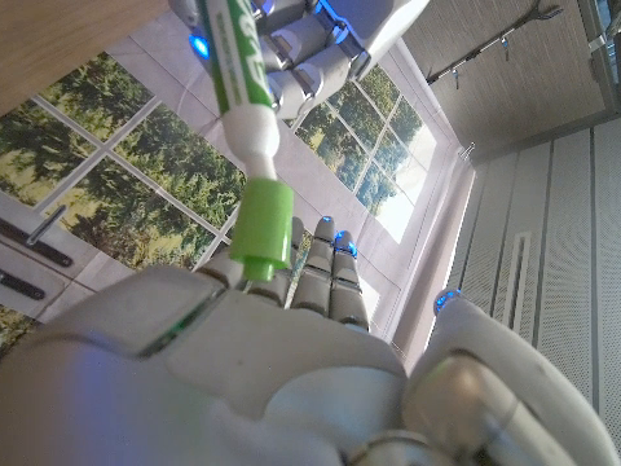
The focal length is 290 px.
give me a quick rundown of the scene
A pale robotic hand fills the foreground, with another robotic hand at the top gripping a green and white marker. Behind them are window-like panes showing green foliage, and grey panelled surfaces on the right. The view is tilted, and some of the fingers have glowing blue lights.
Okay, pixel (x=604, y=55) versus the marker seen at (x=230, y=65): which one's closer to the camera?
The marker seen at (x=230, y=65).
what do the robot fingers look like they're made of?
They look like hard plastic or metal with a silvery-grey finish.
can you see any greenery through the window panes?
Yes, there's green foliage showing in the panes.
